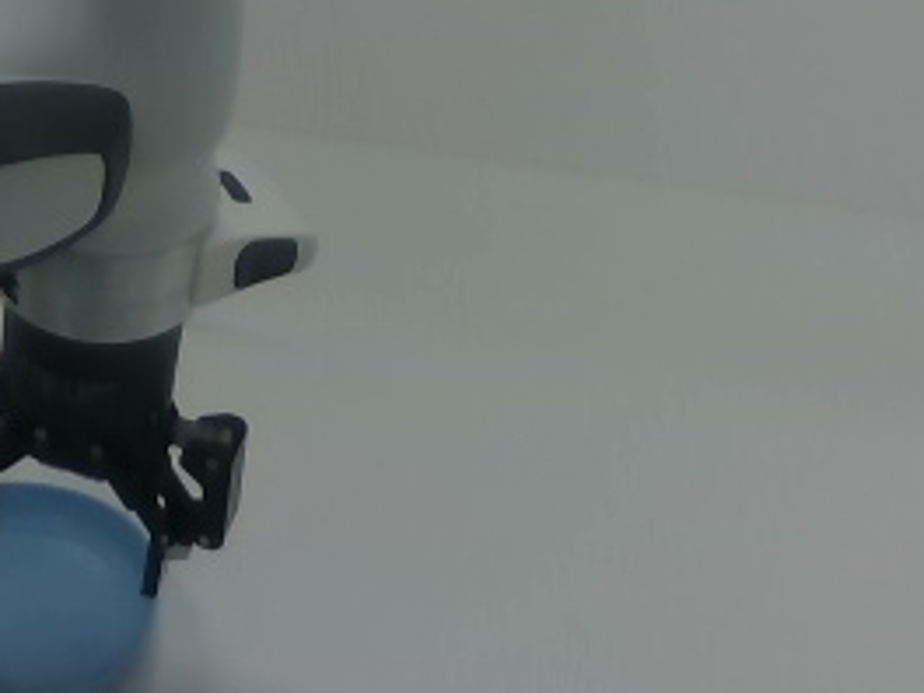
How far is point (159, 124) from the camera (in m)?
0.768
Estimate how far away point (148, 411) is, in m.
0.881
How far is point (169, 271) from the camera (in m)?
0.822
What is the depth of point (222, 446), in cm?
89.7
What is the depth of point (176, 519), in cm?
93.3
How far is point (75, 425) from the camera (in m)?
0.870
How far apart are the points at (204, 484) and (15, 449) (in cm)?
8.4
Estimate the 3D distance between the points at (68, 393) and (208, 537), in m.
0.107
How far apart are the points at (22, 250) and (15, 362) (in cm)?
12.9
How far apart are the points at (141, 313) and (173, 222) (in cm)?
4.3
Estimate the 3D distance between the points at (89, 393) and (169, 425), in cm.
5.9
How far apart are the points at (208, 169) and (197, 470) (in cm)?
15.3
